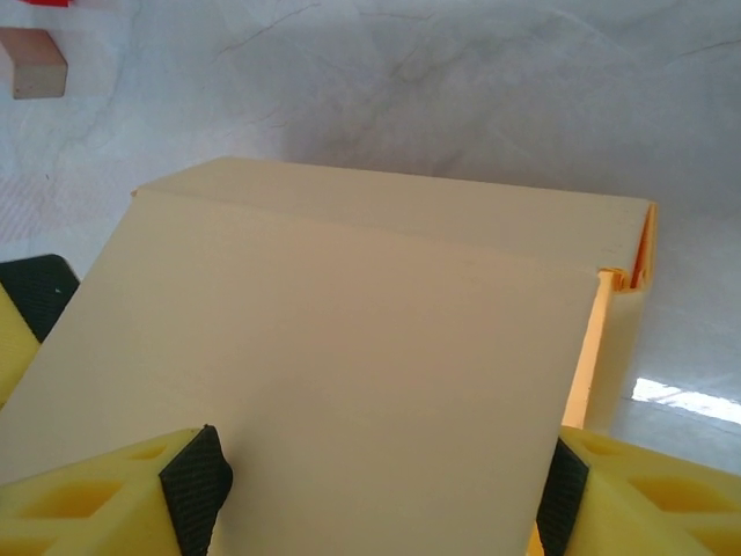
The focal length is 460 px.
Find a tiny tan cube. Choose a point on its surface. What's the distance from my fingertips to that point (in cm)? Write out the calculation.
Where the fingertips would meet: pixel (372, 451), depth ≈ 9.3 cm
Tiny tan cube: pixel (35, 64), depth ≈ 28.0 cm
Forward = object depth - fingertip depth = 28.0 - 9.3 = 18.7 cm
Right of the fingertips ≈ -20.7 cm
Down from the fingertips ≈ -16.9 cm
Distance = √(forward² + right² + down²) = √(18.7² + (-20.7)² + (-16.9)²) = 32.6 cm
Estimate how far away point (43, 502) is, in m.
0.066
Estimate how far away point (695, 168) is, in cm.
11.1
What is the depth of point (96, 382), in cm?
12.1
